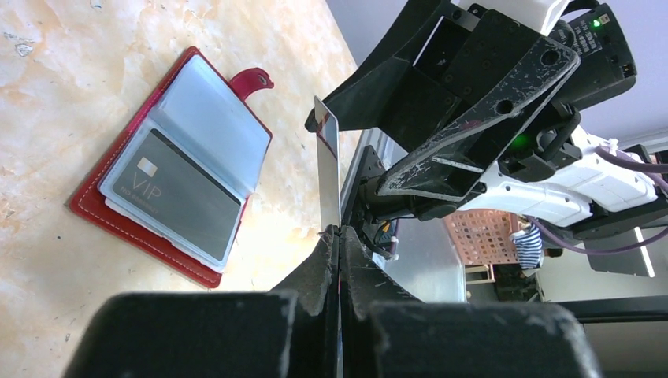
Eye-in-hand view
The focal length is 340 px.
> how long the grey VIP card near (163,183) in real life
approximately 0.086 metres
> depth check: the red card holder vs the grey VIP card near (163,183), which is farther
the red card holder
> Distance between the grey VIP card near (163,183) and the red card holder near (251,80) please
approximately 0.121 metres
